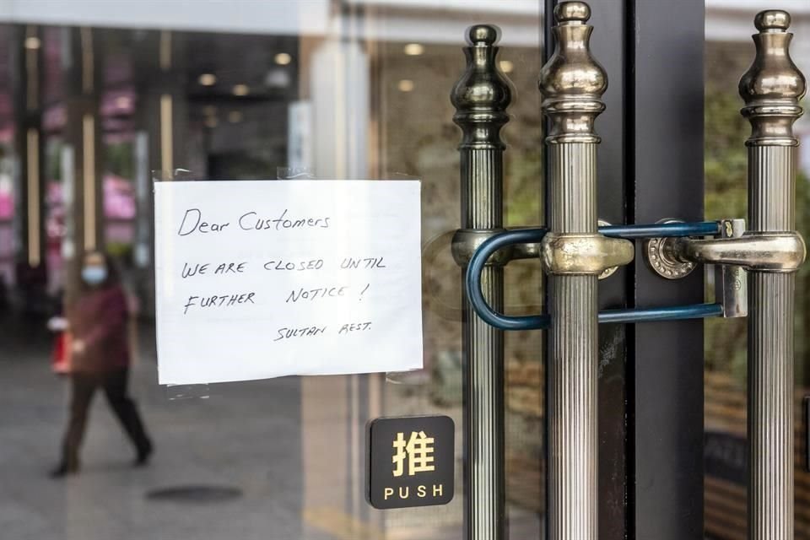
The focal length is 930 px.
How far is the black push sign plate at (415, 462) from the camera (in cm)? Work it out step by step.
Edge pixels: (410, 416), (410, 507)
Physical span ≈ 8.2 cm
Apparent span = 507 − 416 = 91 px
Distance from the camera = focal length × physical span ÷ apparent span = 930 × 8.2 ÷ 91 = 83.8 cm
